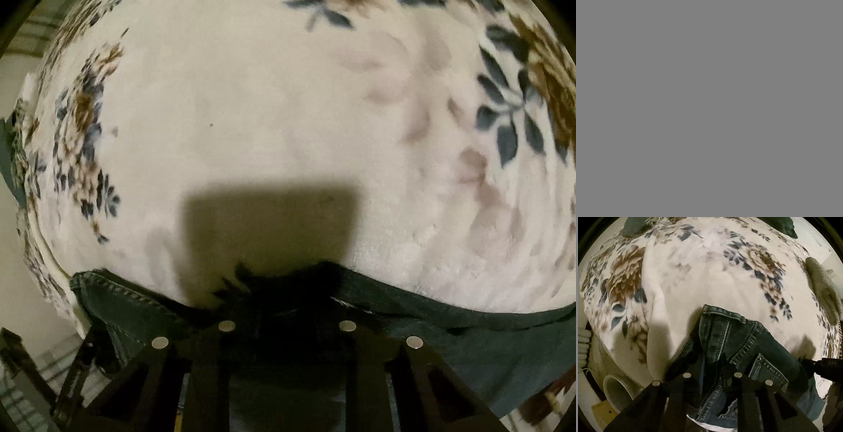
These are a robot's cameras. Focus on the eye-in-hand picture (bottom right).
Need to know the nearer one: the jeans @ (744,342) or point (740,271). The nearer one is the jeans @ (744,342).
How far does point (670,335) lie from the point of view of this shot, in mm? It's roughly 121 millimetres from the lens.
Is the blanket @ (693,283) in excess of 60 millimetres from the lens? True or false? true
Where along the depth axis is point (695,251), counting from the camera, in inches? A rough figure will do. About 5 inches from the camera.
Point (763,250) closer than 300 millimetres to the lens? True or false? true
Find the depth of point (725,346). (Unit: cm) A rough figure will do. I'd say 11 centimetres.
